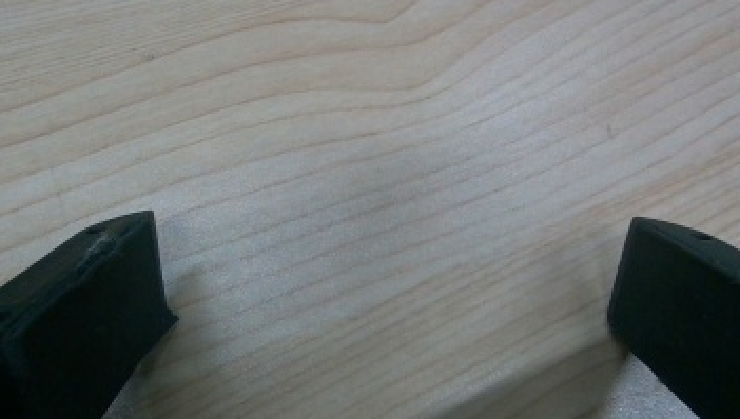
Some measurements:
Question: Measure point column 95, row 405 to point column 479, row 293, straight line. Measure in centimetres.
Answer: 7 centimetres

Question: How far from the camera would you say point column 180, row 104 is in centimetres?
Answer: 12 centimetres

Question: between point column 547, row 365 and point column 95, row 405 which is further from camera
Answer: point column 547, row 365

